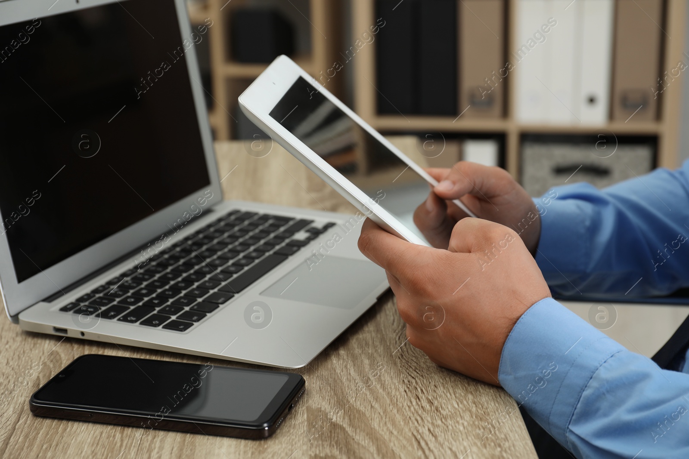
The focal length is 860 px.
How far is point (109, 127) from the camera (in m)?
0.654
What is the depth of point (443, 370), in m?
0.524
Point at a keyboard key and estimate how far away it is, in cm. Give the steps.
Location: (253, 274)
Edge pixels: (212, 295), (282, 255)
Apparent size = sqrt((282 - 212)**2 + (295 - 255)**2) = 81 px
True size ~ 5.9 cm
Distance = focal length * true size / apparent size = 860 * 5.9 / 81 = 62.6 cm
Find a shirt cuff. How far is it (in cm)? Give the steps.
Location: (552, 362)
Edge pixels: (542, 426), (561, 305)
Apparent size = sqrt((561 - 542)**2 + (426 - 305)**2) = 122 px
True size ~ 7.1 cm
Distance = focal length * true size / apparent size = 860 * 7.1 / 122 = 50.0 cm
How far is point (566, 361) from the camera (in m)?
0.498
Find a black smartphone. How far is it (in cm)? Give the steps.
Location: (170, 395)
Edge pixels: (36, 391), (296, 401)
Apparent size = sqrt((296 - 36)**2 + (401 - 391)**2) = 260 px
True size ~ 14.9 cm
Distance = focal length * true size / apparent size = 860 * 14.9 / 260 = 49.3 cm
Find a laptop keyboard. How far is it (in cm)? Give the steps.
Location: (198, 272)
Edge pixels: (64, 312), (333, 223)
Apparent size = sqrt((333 - 64)**2 + (312 - 223)**2) = 283 px
True size ~ 20.6 cm
Distance = focal length * true size / apparent size = 860 * 20.6 / 283 = 62.6 cm
